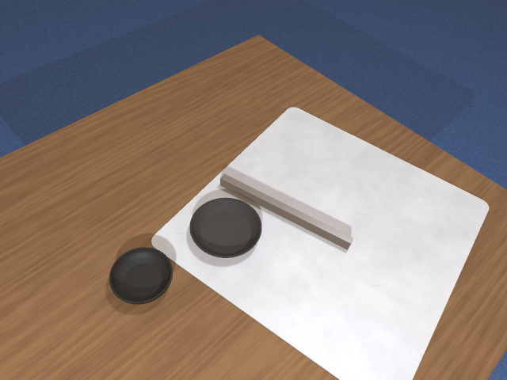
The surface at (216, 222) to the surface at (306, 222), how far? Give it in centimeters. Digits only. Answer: 13.4
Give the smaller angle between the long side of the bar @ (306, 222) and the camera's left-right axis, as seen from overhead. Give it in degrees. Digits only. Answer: 31
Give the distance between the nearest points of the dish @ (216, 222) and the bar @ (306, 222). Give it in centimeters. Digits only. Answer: 1.8
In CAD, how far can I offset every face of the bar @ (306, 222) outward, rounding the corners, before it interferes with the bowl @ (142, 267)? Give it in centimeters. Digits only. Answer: 15.5
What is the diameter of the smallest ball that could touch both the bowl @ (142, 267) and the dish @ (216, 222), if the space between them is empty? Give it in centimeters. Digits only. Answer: 4.3
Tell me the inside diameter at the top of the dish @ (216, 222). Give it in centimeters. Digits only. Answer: 10.0
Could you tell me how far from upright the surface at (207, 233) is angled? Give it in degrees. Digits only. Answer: 90
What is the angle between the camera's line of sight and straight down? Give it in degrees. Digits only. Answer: 39
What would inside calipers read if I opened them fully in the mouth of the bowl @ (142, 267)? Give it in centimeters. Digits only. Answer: 7.7
